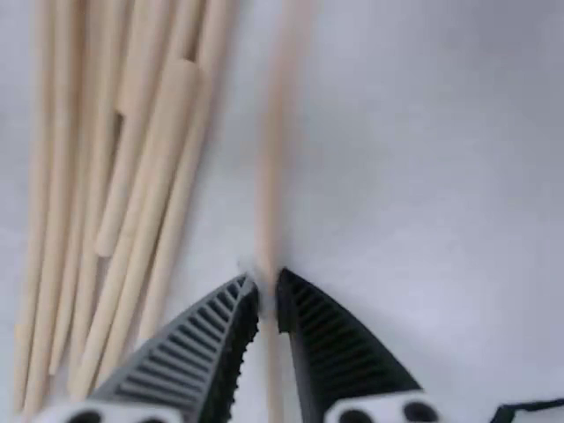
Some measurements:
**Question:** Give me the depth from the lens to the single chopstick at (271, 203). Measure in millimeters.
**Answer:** Looks like 139 mm.

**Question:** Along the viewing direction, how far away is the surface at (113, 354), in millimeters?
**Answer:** Close to 171 mm.

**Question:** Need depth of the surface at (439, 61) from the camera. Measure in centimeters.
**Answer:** The depth is 11.0 cm.

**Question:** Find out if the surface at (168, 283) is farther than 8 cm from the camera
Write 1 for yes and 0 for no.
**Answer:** 1

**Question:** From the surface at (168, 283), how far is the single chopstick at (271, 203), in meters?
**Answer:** Roughly 0.056 m in a straight line.

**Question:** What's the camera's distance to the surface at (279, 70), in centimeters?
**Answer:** 12.2 cm or so.

